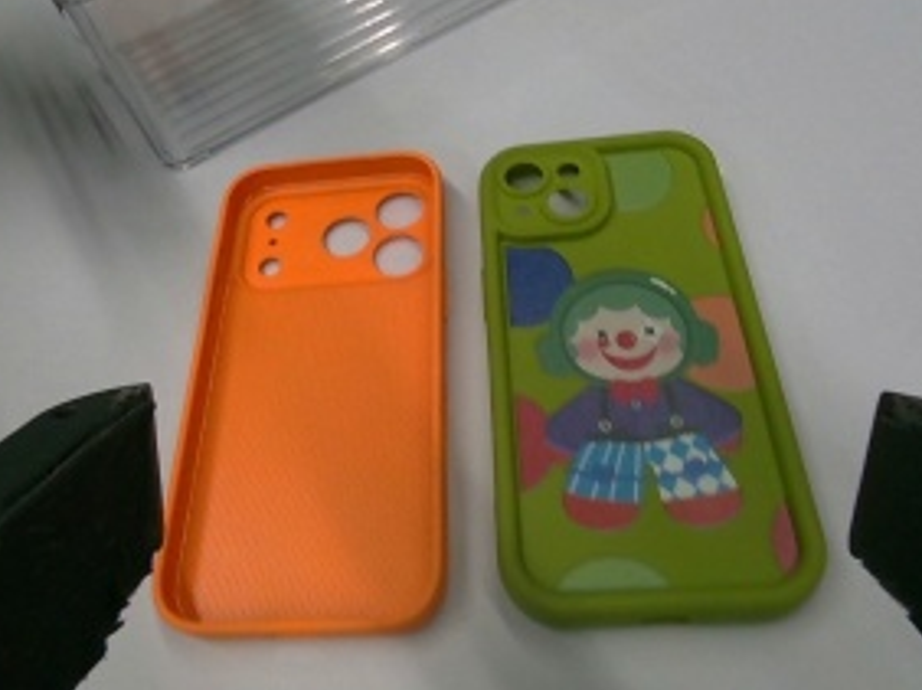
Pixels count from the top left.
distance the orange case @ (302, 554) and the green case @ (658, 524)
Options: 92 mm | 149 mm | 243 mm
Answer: 92 mm
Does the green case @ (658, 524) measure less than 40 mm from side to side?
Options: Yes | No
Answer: No
